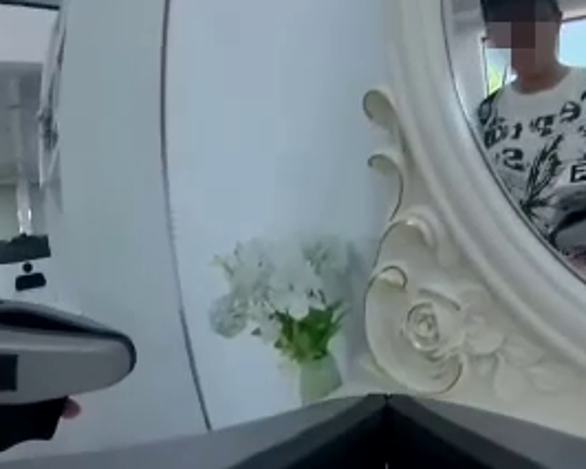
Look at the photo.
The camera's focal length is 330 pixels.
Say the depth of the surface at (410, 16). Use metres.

Around 0.25 m.

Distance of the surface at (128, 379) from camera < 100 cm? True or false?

true

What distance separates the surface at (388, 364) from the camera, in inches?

Roughly 13 in from the viewpoint.

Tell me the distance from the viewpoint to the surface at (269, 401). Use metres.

0.63 m or so.

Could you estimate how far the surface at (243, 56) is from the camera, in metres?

Maybe 0.55 m.

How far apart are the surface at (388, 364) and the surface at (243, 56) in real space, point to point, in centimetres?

Around 53 cm, point to point.

